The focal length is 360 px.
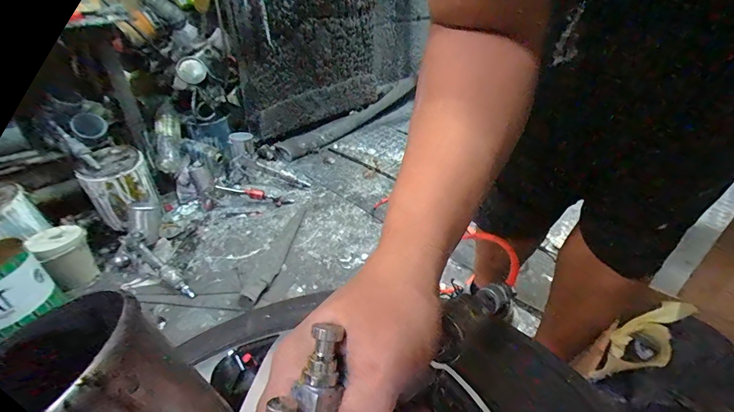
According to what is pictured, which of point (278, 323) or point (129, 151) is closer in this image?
point (278, 323)

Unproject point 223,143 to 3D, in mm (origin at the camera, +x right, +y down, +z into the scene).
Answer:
(-511, -222, 1284)

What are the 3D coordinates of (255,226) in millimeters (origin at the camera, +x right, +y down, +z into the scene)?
(-341, 62, 1100)

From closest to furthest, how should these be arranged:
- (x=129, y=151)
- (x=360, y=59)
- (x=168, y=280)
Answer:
(x=168, y=280)
(x=129, y=151)
(x=360, y=59)

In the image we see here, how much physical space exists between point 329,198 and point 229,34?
0.643 m

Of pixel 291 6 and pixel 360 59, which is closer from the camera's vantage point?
pixel 291 6

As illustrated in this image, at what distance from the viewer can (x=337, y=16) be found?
145.0cm

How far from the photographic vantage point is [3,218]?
33.01 inches

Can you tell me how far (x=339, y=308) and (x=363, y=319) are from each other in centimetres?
1.6

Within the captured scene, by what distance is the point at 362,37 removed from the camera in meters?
1.609

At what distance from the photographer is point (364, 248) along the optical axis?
1.028m

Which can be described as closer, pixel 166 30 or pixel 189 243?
pixel 189 243

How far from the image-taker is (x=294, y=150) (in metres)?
1.477

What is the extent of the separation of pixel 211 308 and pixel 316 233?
1.164 ft

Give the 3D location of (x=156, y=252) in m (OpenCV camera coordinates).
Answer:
(-0.589, 0.130, 1.009)

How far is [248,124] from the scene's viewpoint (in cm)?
134.5

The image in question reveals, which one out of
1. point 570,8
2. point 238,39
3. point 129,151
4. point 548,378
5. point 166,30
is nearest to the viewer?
point 570,8

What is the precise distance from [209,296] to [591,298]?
2.638ft

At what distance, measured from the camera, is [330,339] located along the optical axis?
0.566 feet

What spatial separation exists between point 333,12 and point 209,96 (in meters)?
0.594

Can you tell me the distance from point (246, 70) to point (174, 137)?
34.0 centimetres

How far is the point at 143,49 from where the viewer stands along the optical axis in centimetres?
126.2

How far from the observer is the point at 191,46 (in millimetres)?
1243
